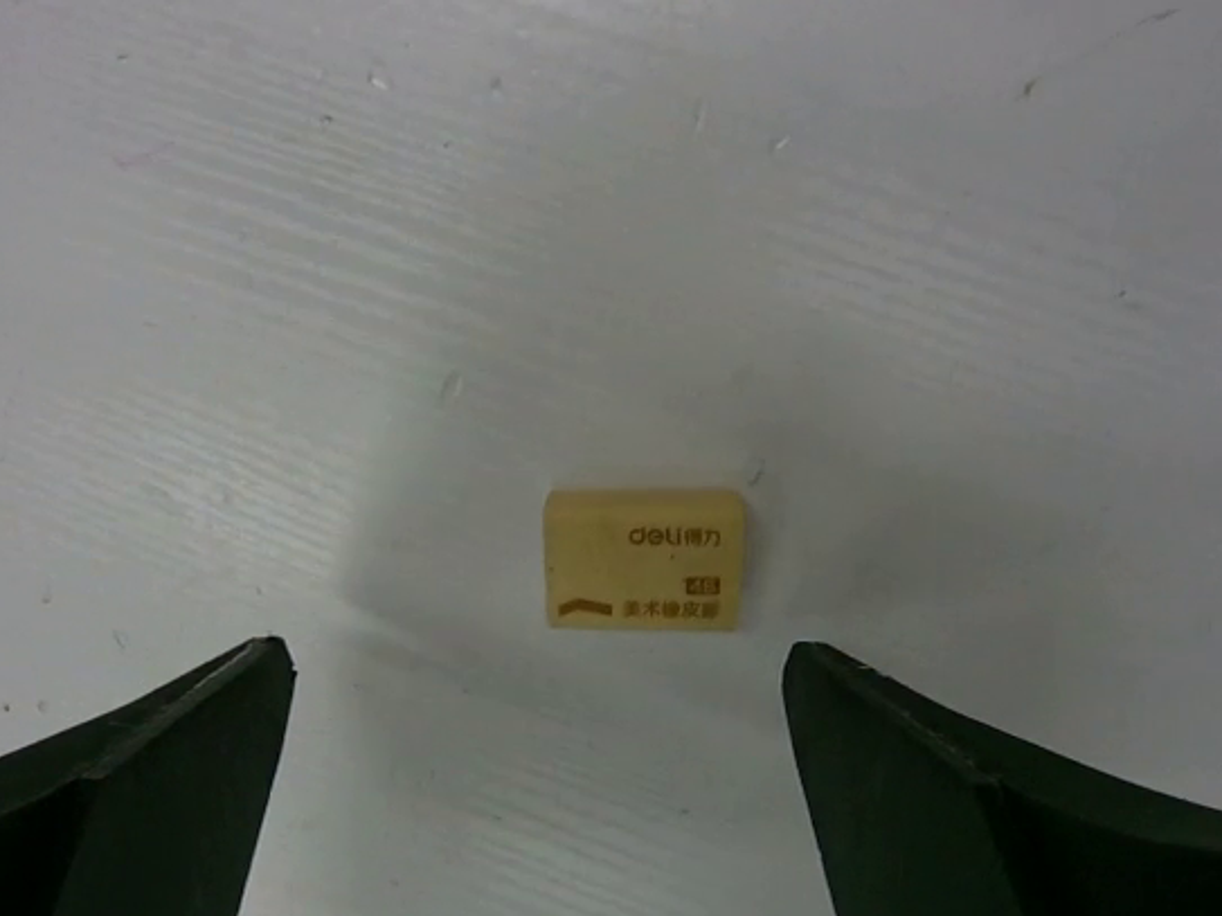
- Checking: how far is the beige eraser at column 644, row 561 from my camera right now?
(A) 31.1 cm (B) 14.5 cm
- B
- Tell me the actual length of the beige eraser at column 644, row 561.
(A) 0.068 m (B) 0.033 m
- B
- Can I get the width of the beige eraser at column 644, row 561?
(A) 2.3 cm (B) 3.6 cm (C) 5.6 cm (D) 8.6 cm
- A
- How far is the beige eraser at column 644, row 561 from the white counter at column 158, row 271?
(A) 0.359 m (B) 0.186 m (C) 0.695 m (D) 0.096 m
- D
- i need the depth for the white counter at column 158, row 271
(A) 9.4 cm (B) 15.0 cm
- B
